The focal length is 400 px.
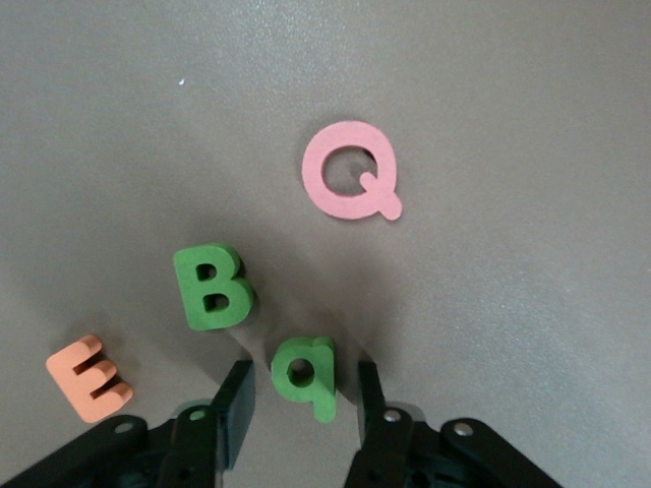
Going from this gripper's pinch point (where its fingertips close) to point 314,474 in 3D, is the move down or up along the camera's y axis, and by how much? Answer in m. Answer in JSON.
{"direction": "down", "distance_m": 0.035}

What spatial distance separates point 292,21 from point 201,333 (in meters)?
0.120

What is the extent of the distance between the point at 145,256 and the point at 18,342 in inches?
2.70

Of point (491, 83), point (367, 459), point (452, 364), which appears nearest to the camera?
point (367, 459)

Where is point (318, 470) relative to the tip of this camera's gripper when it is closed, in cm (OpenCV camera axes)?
(0.6, 3.3, 0.3)

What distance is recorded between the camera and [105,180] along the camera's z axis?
0.147m

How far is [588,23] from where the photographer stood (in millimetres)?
128

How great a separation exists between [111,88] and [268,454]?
0.514 ft

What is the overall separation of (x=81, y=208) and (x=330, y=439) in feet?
0.444

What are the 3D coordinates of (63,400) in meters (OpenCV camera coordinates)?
(-0.113, 0.065, 0.166)

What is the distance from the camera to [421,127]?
0.137m

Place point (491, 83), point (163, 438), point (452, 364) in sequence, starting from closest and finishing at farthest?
point (163, 438) → point (491, 83) → point (452, 364)

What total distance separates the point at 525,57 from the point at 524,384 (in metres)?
0.121

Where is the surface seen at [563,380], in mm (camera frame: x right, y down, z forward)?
(92, 52, 154)

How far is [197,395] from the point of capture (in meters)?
0.163

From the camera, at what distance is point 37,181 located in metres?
0.148

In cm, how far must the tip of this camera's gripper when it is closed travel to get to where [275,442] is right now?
2.4

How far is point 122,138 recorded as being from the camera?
0.470ft

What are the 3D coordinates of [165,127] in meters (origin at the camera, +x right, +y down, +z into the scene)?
(-0.059, -0.044, 0.142)

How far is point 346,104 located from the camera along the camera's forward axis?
137mm

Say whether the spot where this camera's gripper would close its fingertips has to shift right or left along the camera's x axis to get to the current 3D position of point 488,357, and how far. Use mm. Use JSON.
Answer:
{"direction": "right", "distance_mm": 73}

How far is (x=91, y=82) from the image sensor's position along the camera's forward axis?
0.458ft

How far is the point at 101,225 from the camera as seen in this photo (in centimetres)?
15.0

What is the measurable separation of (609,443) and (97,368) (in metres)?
0.208

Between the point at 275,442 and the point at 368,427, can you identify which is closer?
the point at 368,427

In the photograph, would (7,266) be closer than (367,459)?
No

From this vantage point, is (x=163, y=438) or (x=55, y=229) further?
(x=55, y=229)
